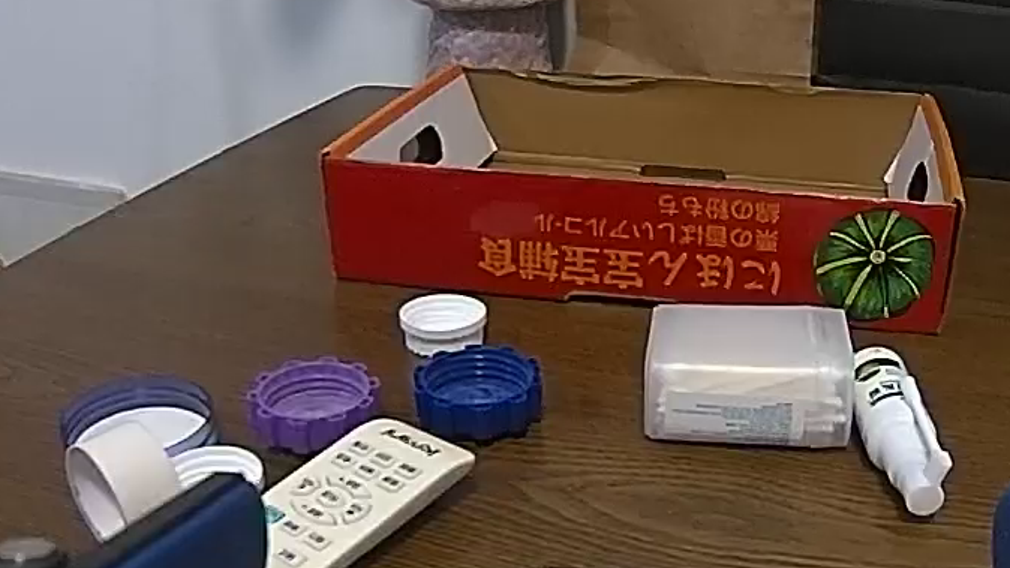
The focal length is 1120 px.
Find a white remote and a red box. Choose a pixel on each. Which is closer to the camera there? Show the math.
White remote: pixel (351, 495), depth: about 36.6 cm
Red box: pixel (493, 183), depth: about 54.6 cm
Depths: 36.6 < 54.6
Closer: white remote
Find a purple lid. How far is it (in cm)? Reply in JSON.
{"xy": [301, 406], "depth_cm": 42.8}
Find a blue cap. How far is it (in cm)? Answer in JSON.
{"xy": [468, 393], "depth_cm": 45.6}
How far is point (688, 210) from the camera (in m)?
0.534
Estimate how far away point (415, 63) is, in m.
1.019
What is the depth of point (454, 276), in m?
0.572
